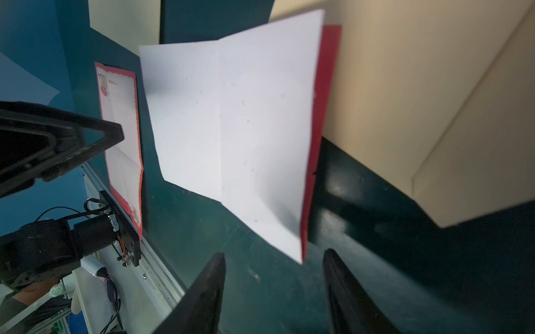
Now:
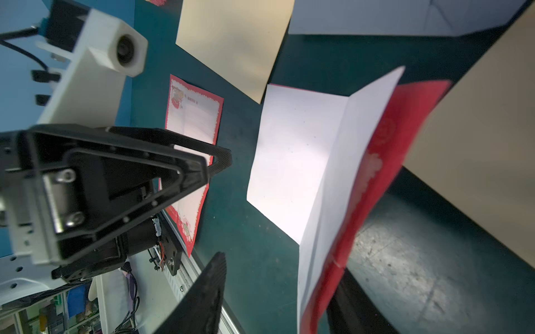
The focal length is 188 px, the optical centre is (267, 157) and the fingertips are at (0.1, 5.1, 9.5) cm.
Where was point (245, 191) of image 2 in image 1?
[159, 169]
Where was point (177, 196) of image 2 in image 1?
[53, 159]
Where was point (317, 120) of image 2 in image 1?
[197, 72]
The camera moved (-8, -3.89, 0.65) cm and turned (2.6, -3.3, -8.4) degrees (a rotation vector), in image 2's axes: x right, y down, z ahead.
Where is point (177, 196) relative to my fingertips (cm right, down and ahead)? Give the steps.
Match in image 1: (53, 159)
Lens distortion: small
Without the rotation = (53, 159) rotated by (-2.6, 3.3, 8.4) degrees = (78, 139)
Shift in x = 78 - 177 = -99 px
Pixels from centre = 78 - 267 = -189 px
Depth = (focal length * move right - pixels from centre * move ahead) / shift = (188 * (-8) - (-189) * 0.65) / (-99) = (-1504 - (-122.85)) / (-99) = -1381.15 / (-99) = 14.0 cm
Right of the camera ~ -6.7 cm
Down from the camera ~ 2.7 cm
From the fingertips = (right, down, depth) - fingertips = (-6.7, 2.7, 14.0) - (0.1, 5.1, 9.5) = (-6.8, -2.4, 4.5) cm
Between the fingers? no
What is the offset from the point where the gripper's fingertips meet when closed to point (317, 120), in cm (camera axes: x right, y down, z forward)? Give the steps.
Match in image 1: (197, 72)
Lens distortion: small
Without the rotation = (197, 72) rotated by (-2.6, 3.3, 8.4) degrees = (222, 75)
Shift in x = 222 - 317 = -95 px
Pixels from centre = 222 - 267 = -45 px
Depth = (focal length * move right - pixels from centre * move ahead) / shift = (188 * (-8) - (-45) * 0.65) / (-95) = (-1504 - (-29.25)) / (-95) = -1474.75 / (-95) = 15.5 cm
Right of the camera ~ 4.1 cm
Down from the camera ~ -2.9 cm
From the fingertips = (right, down, depth) - fingertips = (4.1, -2.9, 15.5) - (0.1, 5.1, 9.5) = (4.0, -8.0, 6.0) cm
Between the fingers? no
